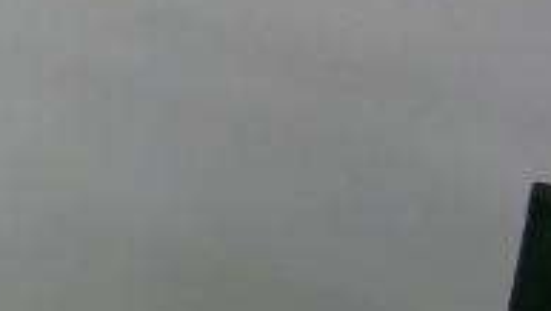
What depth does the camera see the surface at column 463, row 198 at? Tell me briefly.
The surface at column 463, row 198 has a depth from the camera of 16.3 cm.
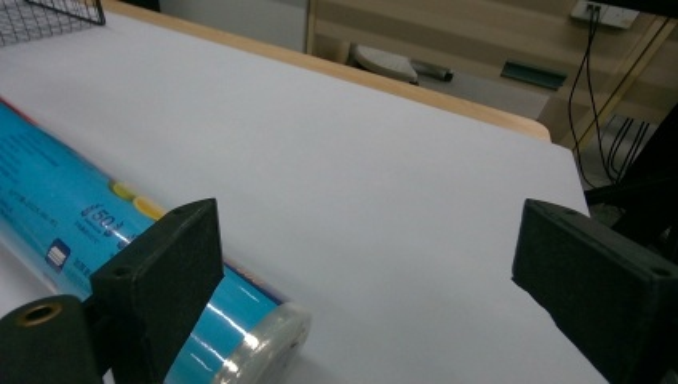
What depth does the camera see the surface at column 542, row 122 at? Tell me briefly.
The surface at column 542, row 122 has a depth from the camera of 165.1 cm.
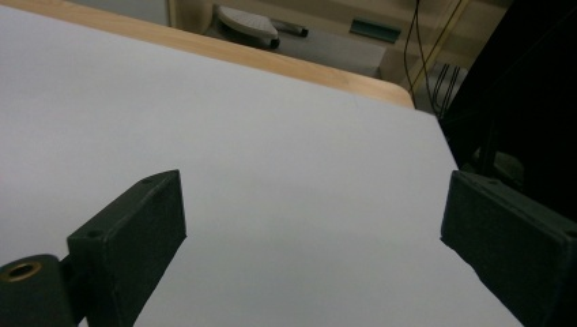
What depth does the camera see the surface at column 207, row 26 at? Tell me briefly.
The surface at column 207, row 26 has a depth from the camera of 175.6 cm.
